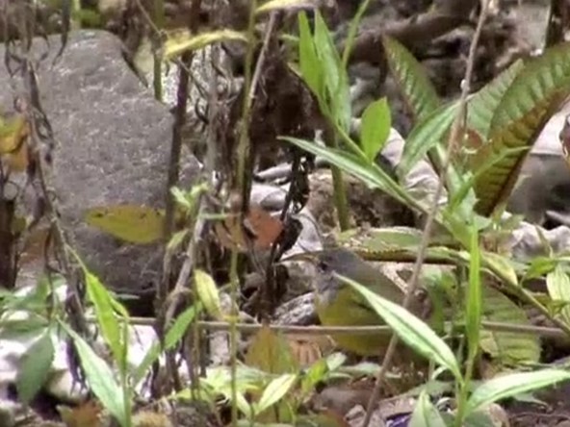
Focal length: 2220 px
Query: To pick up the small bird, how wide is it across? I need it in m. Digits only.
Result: 0.05
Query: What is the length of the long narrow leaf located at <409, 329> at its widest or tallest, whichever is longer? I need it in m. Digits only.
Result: 0.07
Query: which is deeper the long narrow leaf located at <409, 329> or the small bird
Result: small bird
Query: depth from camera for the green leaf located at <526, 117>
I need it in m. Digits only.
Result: 1.32
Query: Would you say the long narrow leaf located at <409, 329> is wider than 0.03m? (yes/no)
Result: no
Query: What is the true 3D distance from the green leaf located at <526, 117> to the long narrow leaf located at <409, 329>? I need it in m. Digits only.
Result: 0.34
